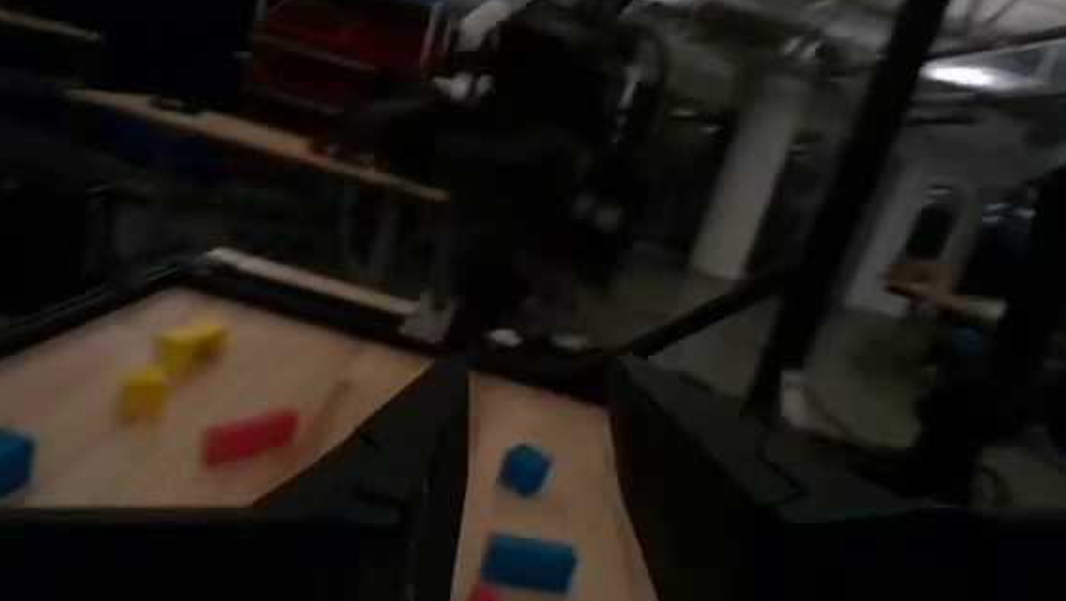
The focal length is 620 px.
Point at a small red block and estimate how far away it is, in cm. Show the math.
Position in the image: (238, 440)
Edge pixels: (204, 448), (296, 424)
Size in the image = sqrt((296 - 204)**2 + (448 - 424)**2) = 95 px
Physical size ~ 7.2 cm
Distance from the camera = focal length * physical size / size in the image = 620 * 7.2 / 95 = 47.0 cm
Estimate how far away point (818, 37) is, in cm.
454.2
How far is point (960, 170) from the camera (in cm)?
440.6
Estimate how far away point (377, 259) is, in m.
3.247
